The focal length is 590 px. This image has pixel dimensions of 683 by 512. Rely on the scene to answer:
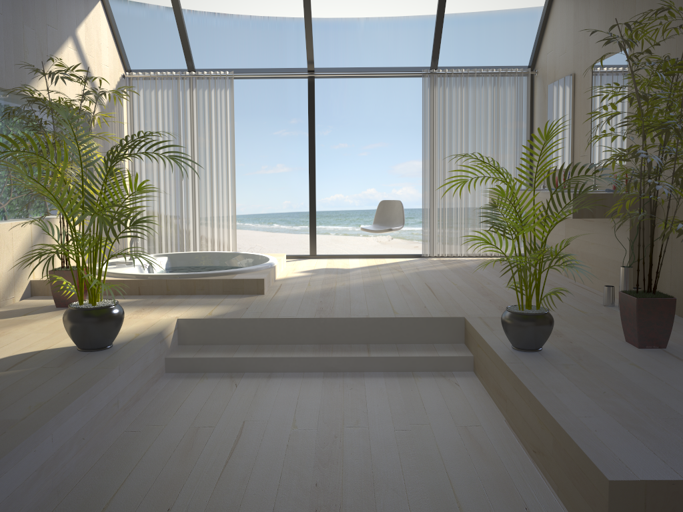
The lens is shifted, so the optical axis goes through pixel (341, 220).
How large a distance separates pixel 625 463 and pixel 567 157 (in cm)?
417

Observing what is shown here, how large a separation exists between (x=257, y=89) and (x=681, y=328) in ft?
47.4

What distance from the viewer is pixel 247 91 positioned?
54.0 ft

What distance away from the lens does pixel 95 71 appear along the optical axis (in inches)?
229

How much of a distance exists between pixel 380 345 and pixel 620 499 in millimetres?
2131

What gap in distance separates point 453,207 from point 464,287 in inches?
77.4

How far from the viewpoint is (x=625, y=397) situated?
2342 millimetres

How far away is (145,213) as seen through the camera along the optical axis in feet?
21.9

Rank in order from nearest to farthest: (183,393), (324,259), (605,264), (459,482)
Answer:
1. (459,482)
2. (183,393)
3. (605,264)
4. (324,259)

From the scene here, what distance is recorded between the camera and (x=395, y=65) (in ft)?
54.7

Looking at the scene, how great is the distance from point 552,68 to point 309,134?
2.66 metres

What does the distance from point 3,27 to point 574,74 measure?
15.5 ft

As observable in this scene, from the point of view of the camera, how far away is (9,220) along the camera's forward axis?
4.39 m

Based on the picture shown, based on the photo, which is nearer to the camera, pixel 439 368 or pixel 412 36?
pixel 439 368

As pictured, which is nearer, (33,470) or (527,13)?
(33,470)

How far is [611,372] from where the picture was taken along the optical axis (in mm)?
2646

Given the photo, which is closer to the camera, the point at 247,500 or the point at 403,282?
the point at 247,500

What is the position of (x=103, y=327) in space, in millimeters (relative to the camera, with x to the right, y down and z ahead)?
(-1210, 540, 2997)

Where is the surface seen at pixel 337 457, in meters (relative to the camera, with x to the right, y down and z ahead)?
(-0.02, 0.97, 2.42)

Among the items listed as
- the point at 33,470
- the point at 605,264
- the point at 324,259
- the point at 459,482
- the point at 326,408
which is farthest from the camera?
the point at 324,259

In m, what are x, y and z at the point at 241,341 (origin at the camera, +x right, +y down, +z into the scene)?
(-0.64, 0.77, 3.77)

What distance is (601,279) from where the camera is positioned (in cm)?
456

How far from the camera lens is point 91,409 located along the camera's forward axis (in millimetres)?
2496
